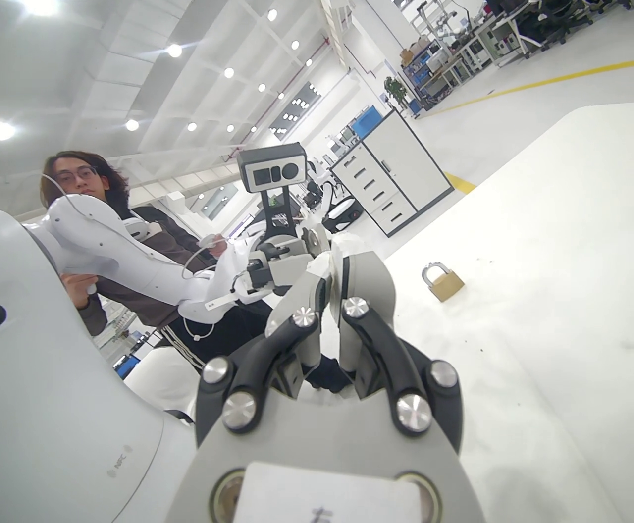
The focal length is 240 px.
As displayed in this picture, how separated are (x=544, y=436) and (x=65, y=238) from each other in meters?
0.667

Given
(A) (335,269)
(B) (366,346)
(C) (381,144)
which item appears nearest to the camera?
(B) (366,346)

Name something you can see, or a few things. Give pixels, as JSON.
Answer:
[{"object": "steel shackle", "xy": [425, 273]}]

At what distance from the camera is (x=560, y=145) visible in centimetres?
38.9

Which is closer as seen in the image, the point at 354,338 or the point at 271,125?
the point at 354,338

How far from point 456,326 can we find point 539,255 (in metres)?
0.133

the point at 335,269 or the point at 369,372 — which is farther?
the point at 335,269

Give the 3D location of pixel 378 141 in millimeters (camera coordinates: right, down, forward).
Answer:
(470, -856, 1889)

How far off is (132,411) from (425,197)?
6.969 feet

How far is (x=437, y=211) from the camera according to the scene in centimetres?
188.3

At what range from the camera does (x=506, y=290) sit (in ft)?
0.944

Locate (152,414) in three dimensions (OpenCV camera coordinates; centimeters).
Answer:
(-25.1, 24.8, 33.0)

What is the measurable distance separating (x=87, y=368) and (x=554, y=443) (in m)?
0.525

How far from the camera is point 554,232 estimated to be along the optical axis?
28.9 centimetres

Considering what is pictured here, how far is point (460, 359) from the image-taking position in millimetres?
272

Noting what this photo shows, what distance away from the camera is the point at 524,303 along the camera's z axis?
0.259m

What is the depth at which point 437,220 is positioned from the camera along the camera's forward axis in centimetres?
53.6

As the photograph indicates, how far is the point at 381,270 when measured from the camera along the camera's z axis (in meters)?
0.098
